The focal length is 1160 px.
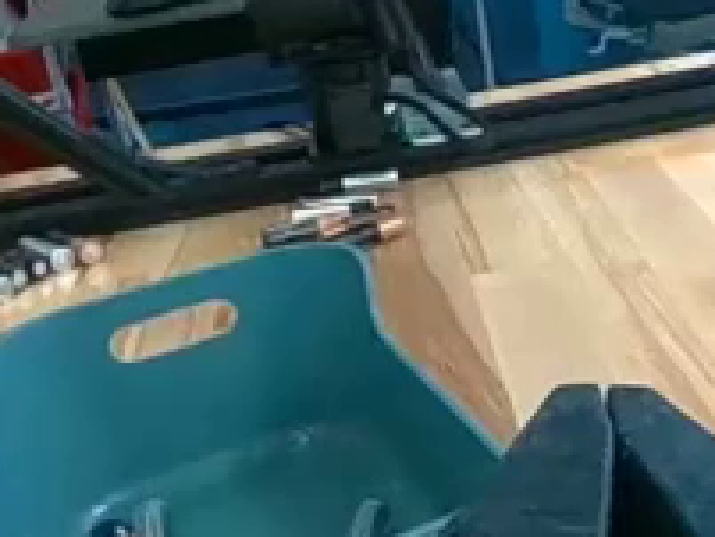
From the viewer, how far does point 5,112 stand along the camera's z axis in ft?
2.387

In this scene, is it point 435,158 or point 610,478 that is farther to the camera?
point 435,158

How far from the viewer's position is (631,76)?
85.7 cm

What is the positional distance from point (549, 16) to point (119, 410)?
10.743ft

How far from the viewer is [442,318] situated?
552mm

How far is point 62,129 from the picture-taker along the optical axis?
0.743 m

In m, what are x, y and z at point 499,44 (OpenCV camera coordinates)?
(0.448, -0.695, 3.546)

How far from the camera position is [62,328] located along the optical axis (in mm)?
414

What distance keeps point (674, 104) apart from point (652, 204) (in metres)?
0.151

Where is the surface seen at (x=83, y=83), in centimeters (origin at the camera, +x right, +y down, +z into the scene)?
(-27.8, -19.2, 123.5)

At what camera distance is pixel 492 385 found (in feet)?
1.588

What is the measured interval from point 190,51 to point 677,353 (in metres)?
0.814

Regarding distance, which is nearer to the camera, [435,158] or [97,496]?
[97,496]

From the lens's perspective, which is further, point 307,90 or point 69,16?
point 69,16

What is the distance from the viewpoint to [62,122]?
2.443 feet

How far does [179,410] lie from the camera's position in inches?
17.40

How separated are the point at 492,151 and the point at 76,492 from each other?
41.3cm
